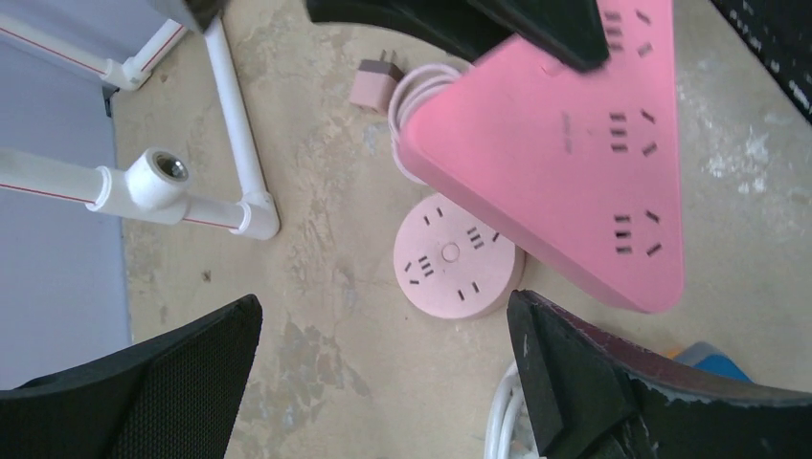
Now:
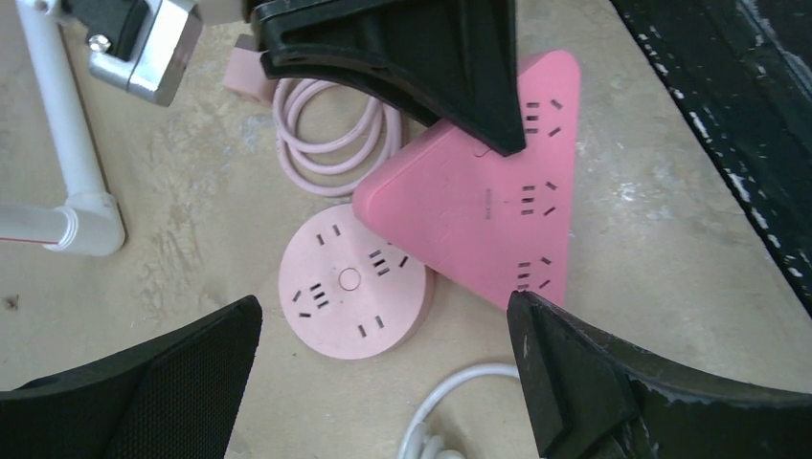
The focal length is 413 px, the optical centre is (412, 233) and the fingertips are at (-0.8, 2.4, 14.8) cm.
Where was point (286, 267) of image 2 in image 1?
[399, 244]
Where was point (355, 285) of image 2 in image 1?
[455, 257]
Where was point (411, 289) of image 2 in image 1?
[502, 259]
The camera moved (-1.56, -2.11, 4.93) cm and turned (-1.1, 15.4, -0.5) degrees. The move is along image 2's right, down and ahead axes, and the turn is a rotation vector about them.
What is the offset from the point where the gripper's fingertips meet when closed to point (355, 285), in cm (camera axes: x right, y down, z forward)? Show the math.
Same point in image 1: (455, 257)
Lens distortion: small
With the camera's turn undone = (455, 257) rotated by (1.1, -15.4, 0.5) degrees = (343, 249)
Parallax in y = 249 - 285 = -36 px
Pixels from centre = 249 - 233 = 16 px
Depth = (focal length * move down - pixels from centre * move ahead) / parallax = (413 * (-2.11) - 16 * 4.93) / (-36) = (-871.43 - 78.88) / (-36) = -950.31 / (-36) = 26.4 cm
Right of the camera = (x - centre x) * depth / focal length = (355 - 412) * 26.4 / 413 = -3.6 cm
Down from the camera = (y - centre y) * depth / focal length = (285 - 233) * 26.4 / 413 = 3.3 cm
From the fingertips = (right, down, depth) - fingertips = (-3.6, 3.3, 26.4) - (-0.8, 2.4, 14.8) = (-2.8, 0.9, 11.6) cm
Between the fingers? no
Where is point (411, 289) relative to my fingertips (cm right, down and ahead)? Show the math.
Same point in image 1: (502, 259)
Lens distortion: small
With the camera's turn undone = (502, 259) rotated by (1.1, -15.4, 0.5) degrees = (389, 251)
Parallax in y = 251 - 289 = -38 px
Pixels from centre = 251 - 233 = 18 px
Depth = (focal length * move down - pixels from centre * move ahead) / parallax = (413 * (-2.11) - 18 * 4.93) / (-38) = (-871.43 - 88.74) / (-38) = -960.17 / (-38) = 25.3 cm
Right of the camera = (x - centre x) * depth / focal length = (411 - 412) * 25.3 / 413 = -0.1 cm
Down from the camera = (y - centre y) * depth / focal length = (289 - 233) * 25.3 / 413 = 3.4 cm
From the fingertips = (right, down, depth) - fingertips = (-0.1, 3.4, 25.3) - (-0.8, 2.4, 14.8) = (0.7, 1.0, 10.5) cm
Between the fingers? no
